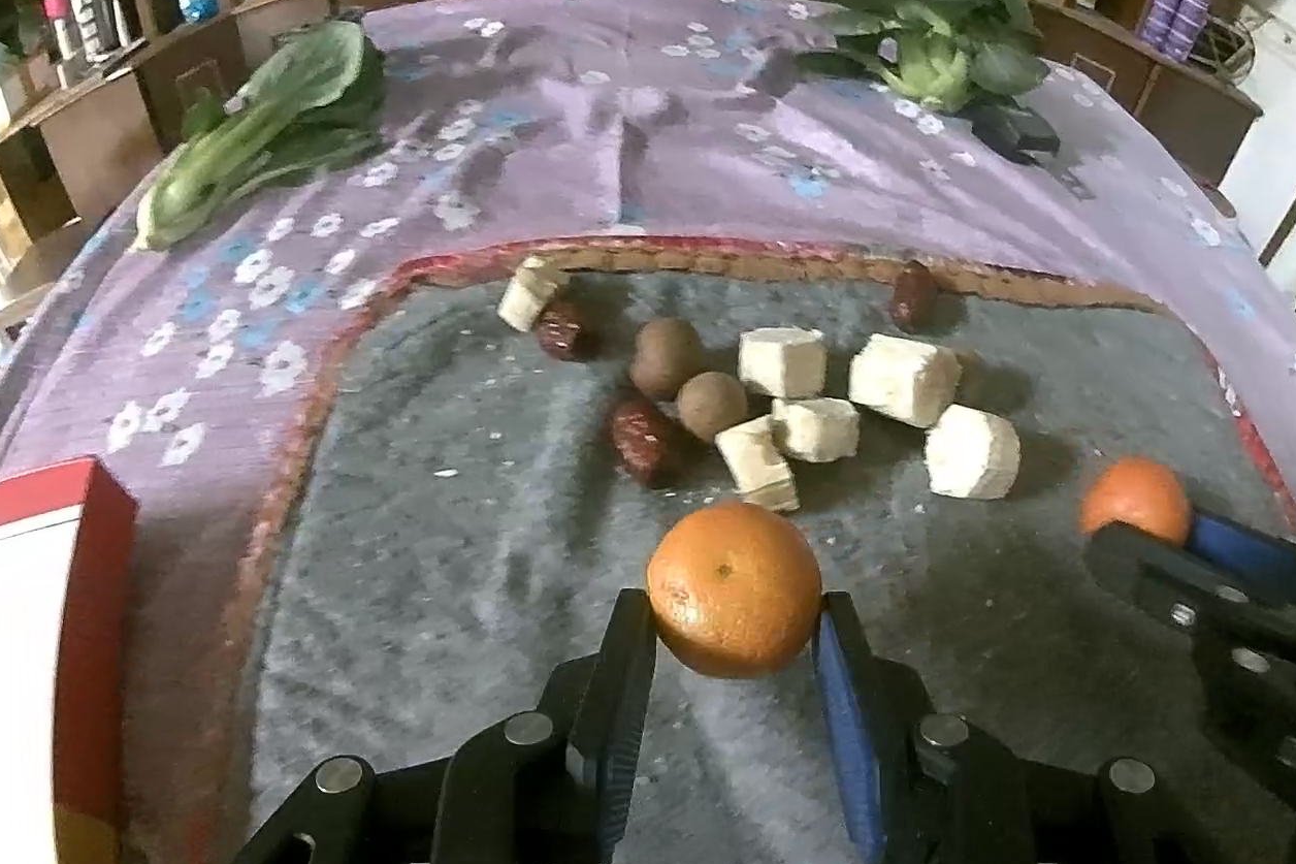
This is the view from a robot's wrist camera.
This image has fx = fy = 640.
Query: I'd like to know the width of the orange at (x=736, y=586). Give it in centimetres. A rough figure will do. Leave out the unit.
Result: 3
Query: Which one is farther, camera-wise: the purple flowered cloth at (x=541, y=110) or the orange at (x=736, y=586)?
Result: purple flowered cloth
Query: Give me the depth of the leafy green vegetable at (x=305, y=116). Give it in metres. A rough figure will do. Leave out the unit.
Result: 0.29
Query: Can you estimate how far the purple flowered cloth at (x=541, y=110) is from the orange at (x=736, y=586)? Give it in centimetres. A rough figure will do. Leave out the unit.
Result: 35
